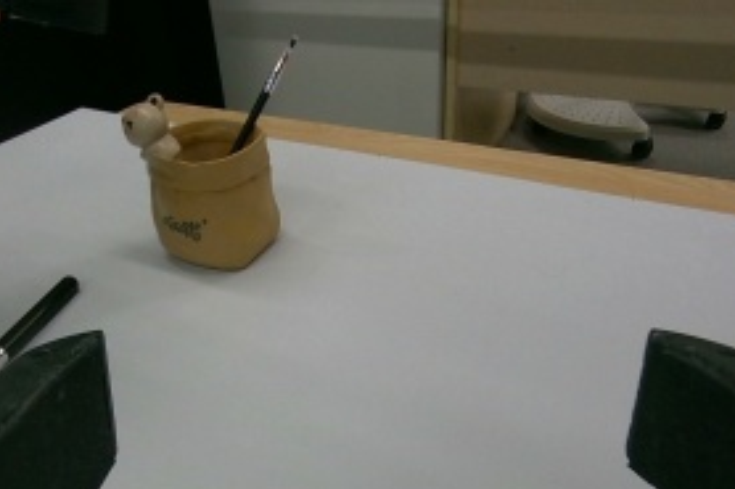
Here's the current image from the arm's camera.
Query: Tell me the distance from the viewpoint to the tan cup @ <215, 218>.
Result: The tan cup @ <215, 218> has a depth from the camera of 13.9 inches.
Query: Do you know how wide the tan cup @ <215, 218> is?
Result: The tan cup @ <215, 218> is roughly 3.1 inches across.
